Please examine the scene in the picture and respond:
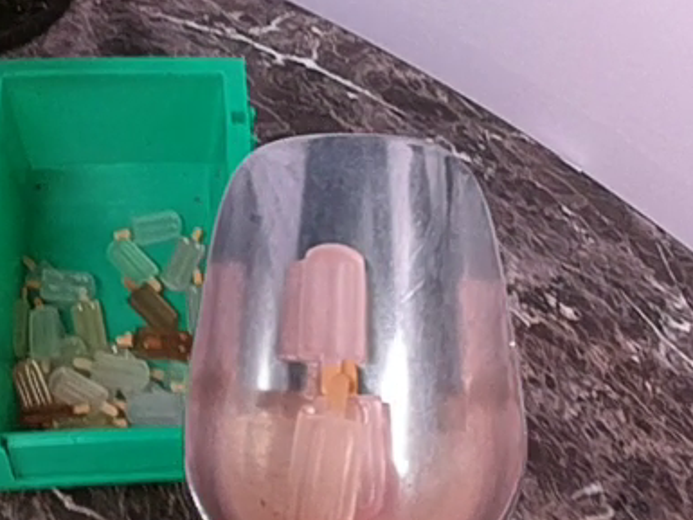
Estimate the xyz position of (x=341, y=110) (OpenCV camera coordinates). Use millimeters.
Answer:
(-4, -121, 490)

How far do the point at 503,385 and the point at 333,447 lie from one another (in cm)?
3.5

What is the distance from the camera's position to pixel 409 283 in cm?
12.9

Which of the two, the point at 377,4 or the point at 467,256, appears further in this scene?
the point at 377,4

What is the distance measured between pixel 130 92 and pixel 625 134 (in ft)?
1.379

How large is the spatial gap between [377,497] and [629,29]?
0.484 m

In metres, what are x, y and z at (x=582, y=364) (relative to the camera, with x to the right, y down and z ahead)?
(0.150, 0.064, 0.369)

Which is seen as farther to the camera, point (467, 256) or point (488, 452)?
point (467, 256)

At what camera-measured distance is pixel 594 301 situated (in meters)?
0.411

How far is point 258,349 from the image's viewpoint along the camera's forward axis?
11.5cm

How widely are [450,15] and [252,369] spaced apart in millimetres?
521

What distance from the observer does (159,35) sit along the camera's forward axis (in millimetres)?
517

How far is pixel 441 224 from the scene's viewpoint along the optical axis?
0.138 metres

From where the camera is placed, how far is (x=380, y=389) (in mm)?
114

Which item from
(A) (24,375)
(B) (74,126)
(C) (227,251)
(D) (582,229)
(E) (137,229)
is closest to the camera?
(C) (227,251)

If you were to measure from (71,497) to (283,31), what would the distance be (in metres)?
0.461

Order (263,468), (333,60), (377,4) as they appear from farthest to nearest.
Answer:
(377,4)
(333,60)
(263,468)

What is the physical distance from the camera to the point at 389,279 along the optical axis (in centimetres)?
12.9

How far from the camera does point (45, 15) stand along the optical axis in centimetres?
20.3

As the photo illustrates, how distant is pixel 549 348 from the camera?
1.221 feet

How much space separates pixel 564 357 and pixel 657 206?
0.236 metres

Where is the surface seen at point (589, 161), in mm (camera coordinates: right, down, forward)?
(224, -95, 539)
